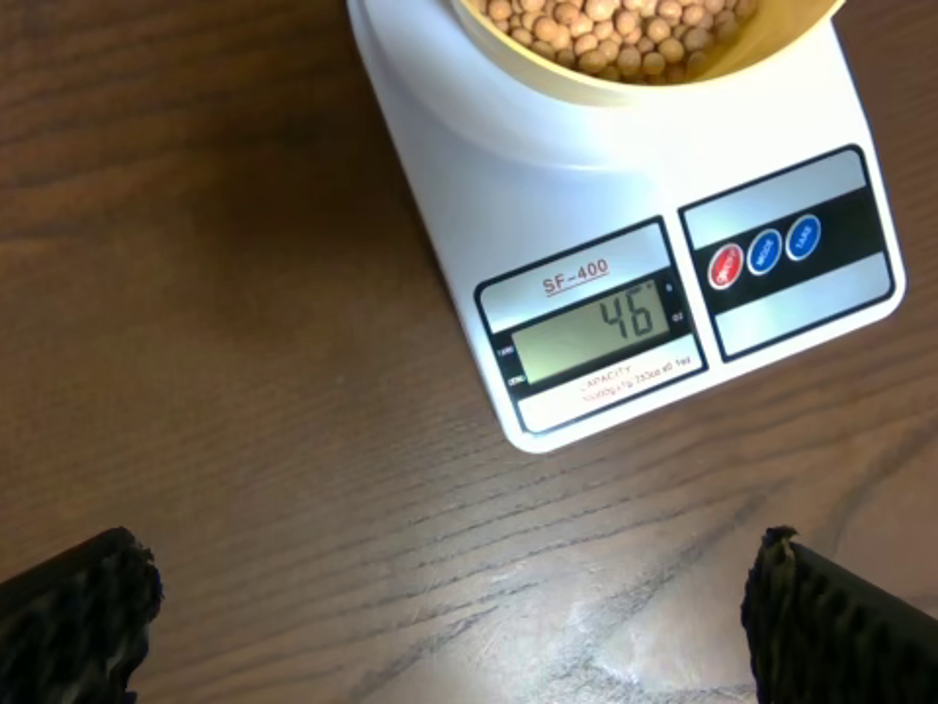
Laying a cloth over one half of the frame, left or right, which half leaves the display uncovered? left
In an unaltered print of this photo, which half, left or right, should you tell a friend to check for the display? right
